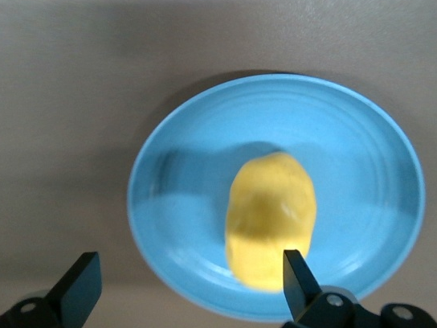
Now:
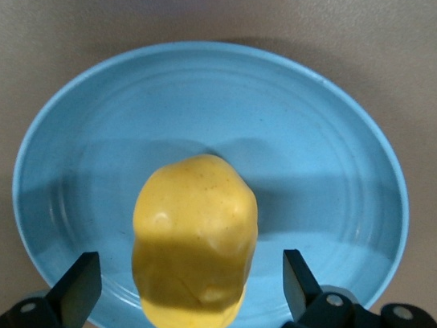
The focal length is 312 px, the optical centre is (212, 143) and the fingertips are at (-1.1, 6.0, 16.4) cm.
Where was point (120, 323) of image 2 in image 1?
[200, 287]
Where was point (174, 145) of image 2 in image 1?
[253, 145]
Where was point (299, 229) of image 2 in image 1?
[342, 203]
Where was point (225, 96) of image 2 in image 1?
[293, 111]
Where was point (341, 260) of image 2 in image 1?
[377, 220]
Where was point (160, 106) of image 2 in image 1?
[244, 116]
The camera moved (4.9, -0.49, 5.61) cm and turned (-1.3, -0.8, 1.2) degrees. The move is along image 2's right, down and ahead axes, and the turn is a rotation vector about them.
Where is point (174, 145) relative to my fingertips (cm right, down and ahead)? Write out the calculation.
In image 1: (253, 145)
Lens distortion: small
Without the rotation = (253, 145) rotated by (1.3, 0.8, -1.2) degrees = (257, 137)
Shift in x = 257 − 174 = 83 px
Pixels from centre = 257 − 212 = 45 px
Depth = (focal length × move right − pixels from centre × move ahead) ÷ shift = (312 × 4.9 − 45 × 5.61) ÷ 83 = (1528.8 − 252.45) ÷ 83 = 1276.35 ÷ 83 = 15.4 cm
Right of the camera = (x − centre x) × depth ÷ focal length = (174 − 212) × 15.4 ÷ 312 = -1.9 cm
Down from the camera = (y − centre y) × depth ÷ focal length = (145 − 143) × 15.4 ÷ 312 = 0.1 cm
Offset = (right, down, depth) − fingertips = (-1.9, 0.1, 15.4) − (-1.1, 6.0, 16.4) = (-0.8, -5.9, -1.0) cm
Would closing now pinch that exact spot? no
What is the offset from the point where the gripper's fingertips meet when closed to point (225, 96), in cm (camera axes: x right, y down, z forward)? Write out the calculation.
In image 1: (293, 111)
Lens distortion: small
Without the rotation = (293, 111) rotated by (1.3, 0.8, -1.2) degrees = (297, 102)
Shift in x = 297 − 225 = 72 px
Pixels from centre = 297 − 212 = 85 px
Depth = (focal length × move right − pixels from centre × move ahead) ÷ shift = (312 × 4.9 − 85 × 5.61) ÷ 72 = (1528.8 − 476.85) ÷ 72 = 1051.95 ÷ 72 = 14.6 cm
Right of the camera = (x − centre x) × depth ÷ focal length = (225 − 212) × 14.6 ÷ 312 = 0.6 cm
Down from the camera = (y − centre y) × depth ÷ focal length = (96 − 143) × 14.6 ÷ 312 = -2.2 cm
Offset = (right, down, depth) − fingertips = (0.6, -2.2, 14.6) − (-1.1, 6.0, 16.4) = (1.7, -8.2, -1.8) cm
Would closing now pinch that exact spot? no
